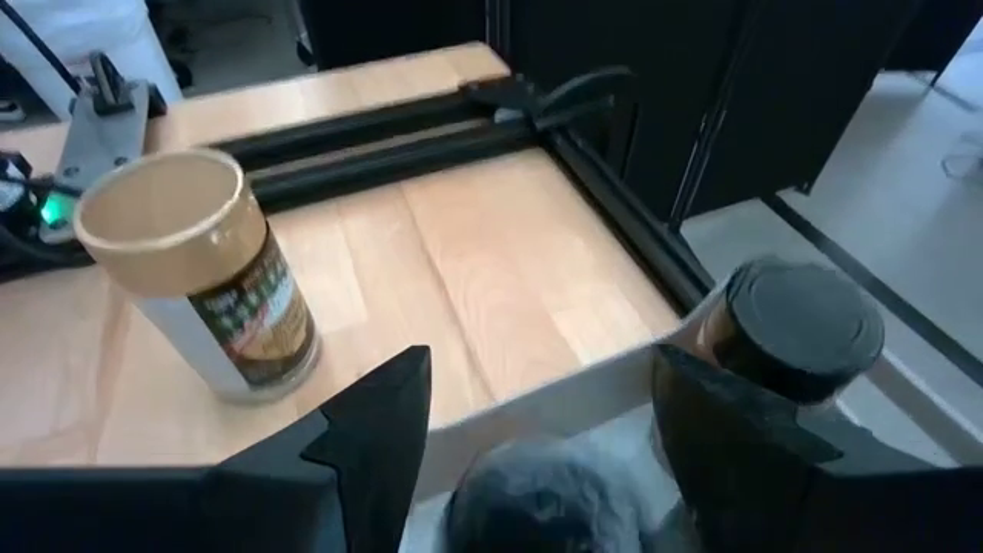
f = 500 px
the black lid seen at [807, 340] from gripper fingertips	3.4 in
